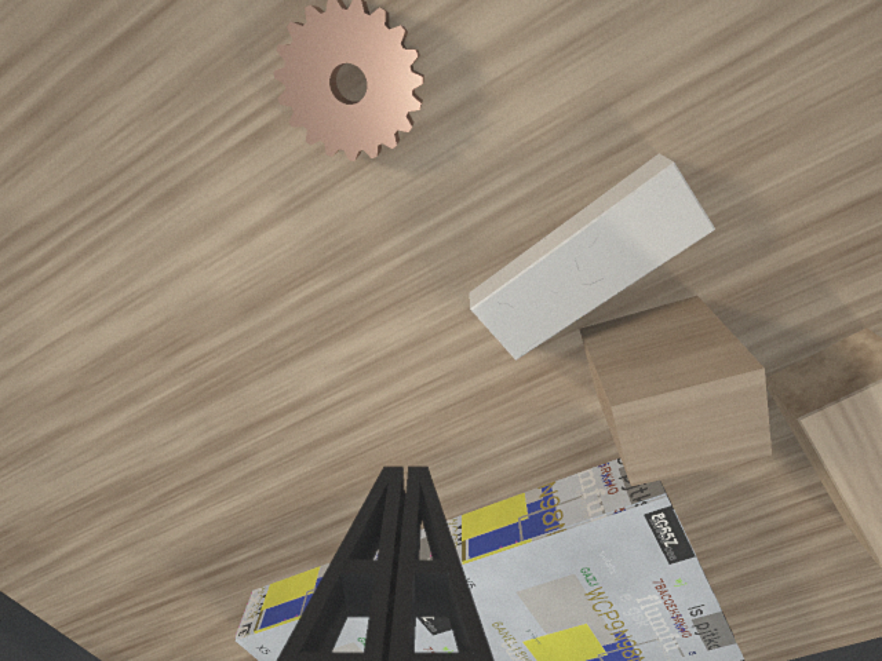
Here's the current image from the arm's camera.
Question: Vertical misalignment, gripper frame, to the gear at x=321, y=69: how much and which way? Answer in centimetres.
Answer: 8.3 up

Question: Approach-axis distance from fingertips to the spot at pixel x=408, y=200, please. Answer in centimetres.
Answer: 10.3

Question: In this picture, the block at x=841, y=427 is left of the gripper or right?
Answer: right

